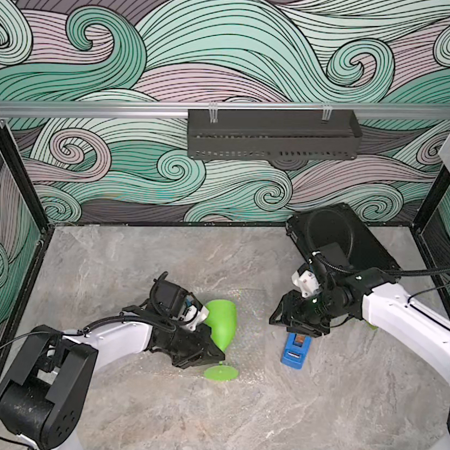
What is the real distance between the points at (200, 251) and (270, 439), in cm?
55.0
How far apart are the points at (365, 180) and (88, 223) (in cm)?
86.8
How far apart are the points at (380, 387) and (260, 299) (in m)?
0.350
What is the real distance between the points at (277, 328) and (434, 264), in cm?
56.9
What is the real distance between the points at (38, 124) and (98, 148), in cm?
15.7
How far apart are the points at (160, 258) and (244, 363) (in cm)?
41.2
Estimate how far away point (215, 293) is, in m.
1.079
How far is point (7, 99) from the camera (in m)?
0.969
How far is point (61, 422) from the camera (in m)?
0.472
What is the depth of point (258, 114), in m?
0.977
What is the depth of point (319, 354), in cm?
96.2
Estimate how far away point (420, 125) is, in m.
1.028
